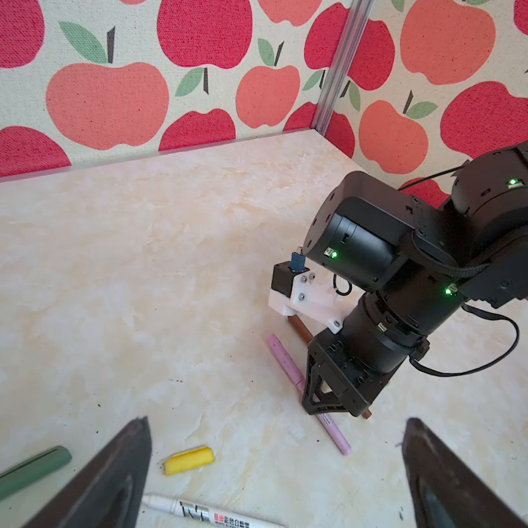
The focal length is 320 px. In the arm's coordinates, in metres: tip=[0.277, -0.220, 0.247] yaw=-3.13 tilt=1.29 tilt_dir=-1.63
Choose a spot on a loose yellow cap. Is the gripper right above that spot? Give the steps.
Loose yellow cap: at (188, 459)
Where the gripper would land: below the image
Offset right in the image ≈ -0.020 m
Offset up in the image ≈ 0.052 m
Image right, in the arm's axes = (cos(yaw), sin(yaw)) = (cos(-3.13), sin(-3.13)) = (-1.000, -0.012)
Image up, in the arm's axes = (-sin(yaw), cos(yaw)) = (0.012, -1.000)
Move = offset right × image right + offset up × image up = -0.020 × (-1.000, -0.012) + 0.052 × (0.012, -1.000) = (0.021, -0.052) m
Target = tip + move = (0.277, -0.220) + (0.021, -0.052) = (0.298, -0.272) m
Length of the move = √(0.021² + (-0.052)²) = 0.056 m
Lined up (within 0.02 m)? 0.056 ≥ 0.02, so no
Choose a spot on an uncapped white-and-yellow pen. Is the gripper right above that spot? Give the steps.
Uncapped white-and-yellow pen: at (222, 516)
Where the gripper would land: below the image
Offset right in the image ≈ 0.013 m
Offset up in the image ≈ 0.017 m
Image right, in the arm's axes = (cos(yaw), sin(yaw)) = (cos(-3.13), sin(-3.13)) = (-1.000, -0.012)
Image up, in the arm's axes = (-sin(yaw), cos(yaw)) = (0.012, -1.000)
Move = offset right × image right + offset up × image up = 0.013 × (-1.000, -0.012) + 0.017 × (0.012, -1.000) = (-0.013, -0.017) m
Target = tip + move = (0.277, -0.220) + (-0.013, -0.017) = (0.264, -0.237) m
Length of the move = √((-0.013)² + (-0.017)²) = 0.021 m
Lined up (within 0.02 m)? 0.021 ≥ 0.02, so no
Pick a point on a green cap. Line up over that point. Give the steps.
Green cap: at (25, 478)
Where the gripper would land: below the image
Offset right in the image ≈ -0.140 m
Offset up in the image ≈ 0.034 m
Image right, in the arm's axes = (cos(yaw), sin(yaw)) = (cos(-3.13), sin(-3.13)) = (-1.000, -0.012)
Image up, in the arm's axes = (-sin(yaw), cos(yaw)) = (0.012, -1.000)
Move = offset right × image right + offset up × image up = -0.140 × (-1.000, -0.012) + 0.034 × (0.012, -1.000) = (0.140, -0.032) m
Target = tip + move = (0.277, -0.220) + (0.140, -0.032) = (0.417, -0.252) m
Length of the move = √(0.140² + (-0.032)²) = 0.144 m
Already lined up (within 0.02 m)? 0.144 ≥ 0.02, so no
